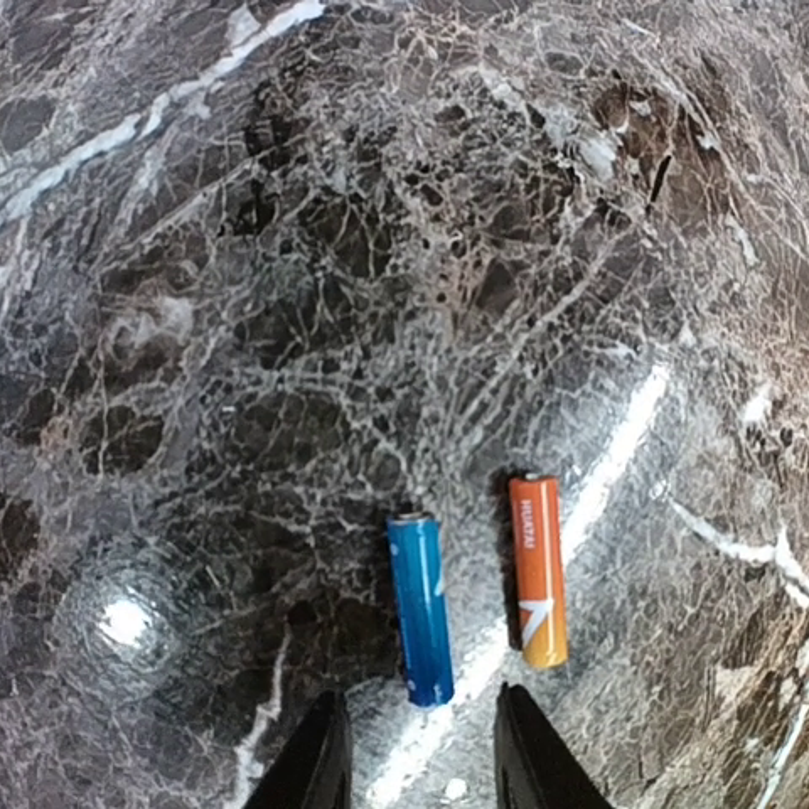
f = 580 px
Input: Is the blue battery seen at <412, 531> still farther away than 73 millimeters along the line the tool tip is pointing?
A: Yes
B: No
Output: B
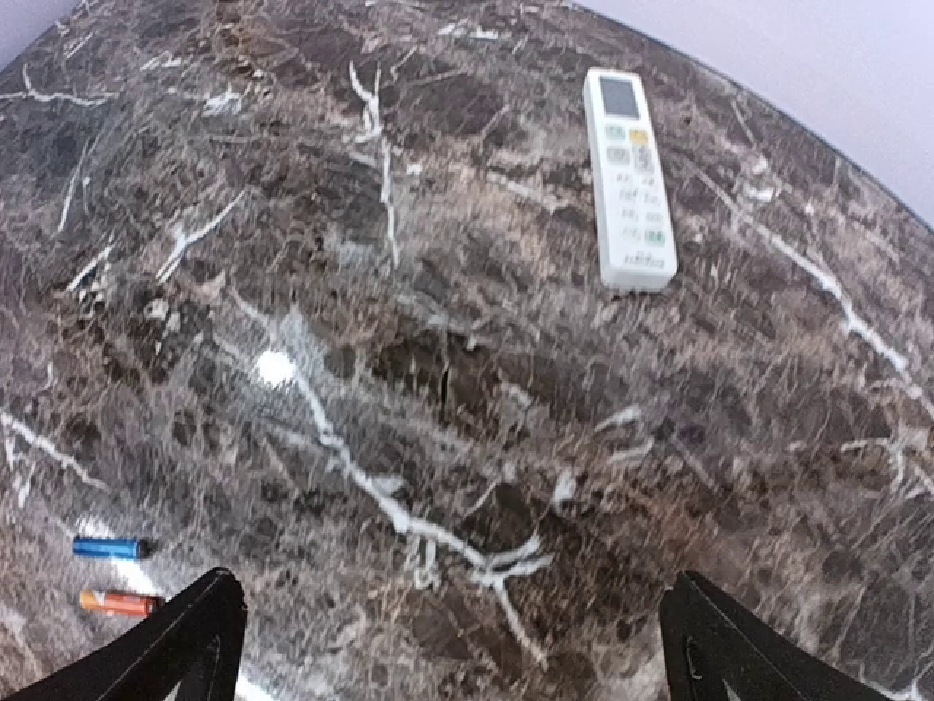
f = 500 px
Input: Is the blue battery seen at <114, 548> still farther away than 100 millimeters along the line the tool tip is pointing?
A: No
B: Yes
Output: A
